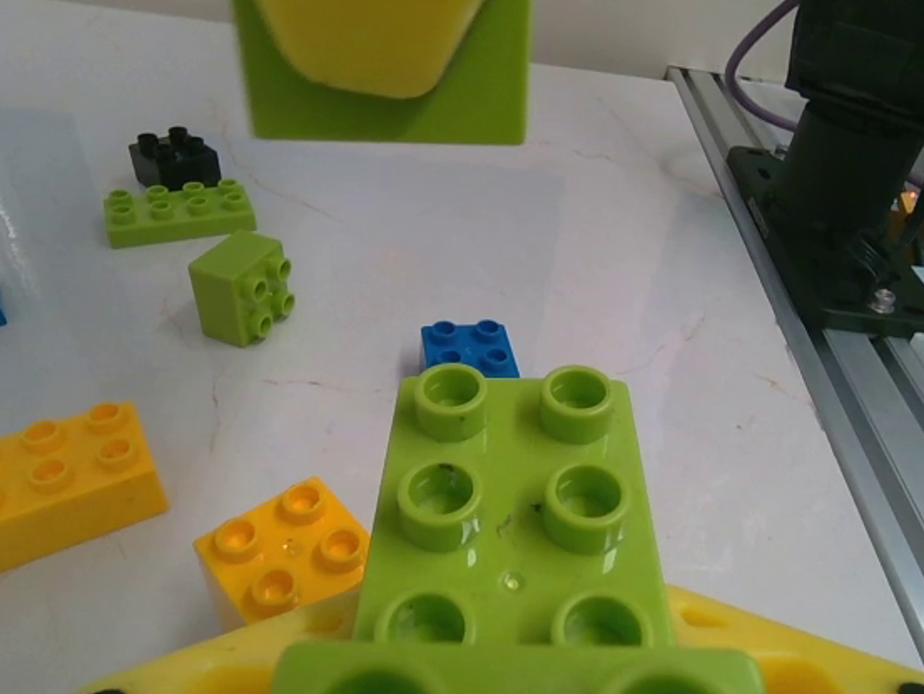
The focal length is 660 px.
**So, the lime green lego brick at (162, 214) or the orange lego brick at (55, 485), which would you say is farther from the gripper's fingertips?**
the lime green lego brick

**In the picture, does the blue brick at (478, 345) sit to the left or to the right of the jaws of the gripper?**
left

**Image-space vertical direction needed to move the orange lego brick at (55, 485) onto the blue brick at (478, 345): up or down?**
up

